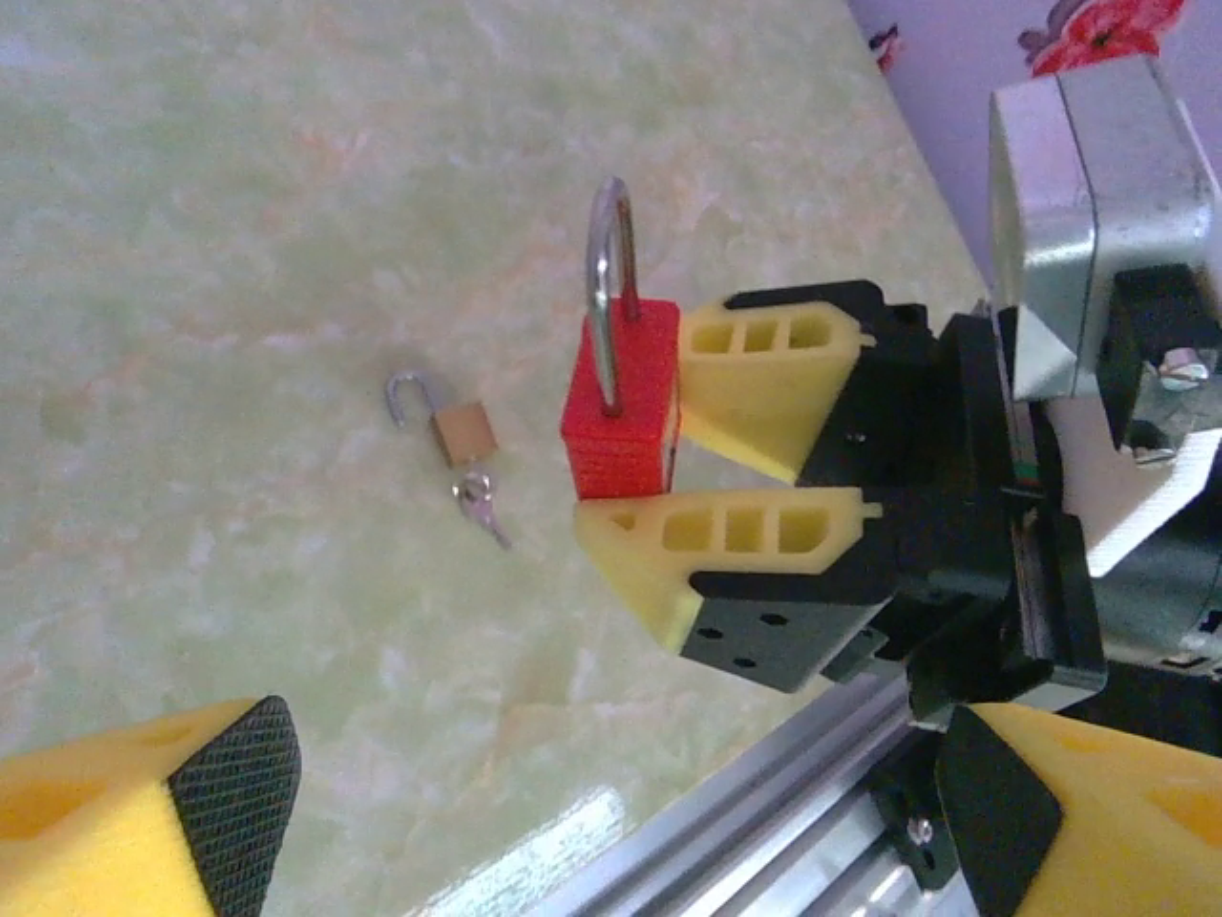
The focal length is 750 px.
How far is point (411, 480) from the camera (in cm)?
33.0
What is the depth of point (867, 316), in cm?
17.8
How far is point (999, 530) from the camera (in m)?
0.141
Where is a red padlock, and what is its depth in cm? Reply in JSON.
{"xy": [621, 409], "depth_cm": 15.1}
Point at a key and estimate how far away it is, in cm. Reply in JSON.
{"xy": [472, 491], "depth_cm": 34.2}
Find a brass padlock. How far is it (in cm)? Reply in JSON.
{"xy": [464, 434], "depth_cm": 34.0}
